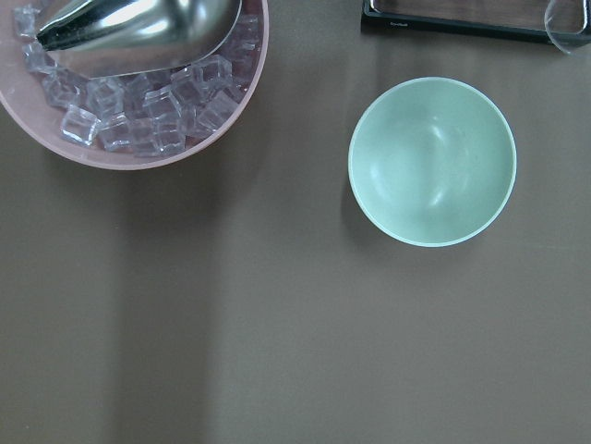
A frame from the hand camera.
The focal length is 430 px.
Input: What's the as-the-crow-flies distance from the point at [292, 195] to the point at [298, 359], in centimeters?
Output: Just about 15.3 centimeters.
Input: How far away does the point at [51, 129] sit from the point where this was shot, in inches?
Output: 12.5 inches, roughly.
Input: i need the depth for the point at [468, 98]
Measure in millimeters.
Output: The depth is 350 millimeters.
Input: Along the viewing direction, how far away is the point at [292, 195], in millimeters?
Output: The point at [292, 195] sits about 396 millimeters away.
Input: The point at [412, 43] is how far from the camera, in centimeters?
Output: Roughly 39.6 centimeters.
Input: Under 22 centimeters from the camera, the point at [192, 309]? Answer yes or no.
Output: No
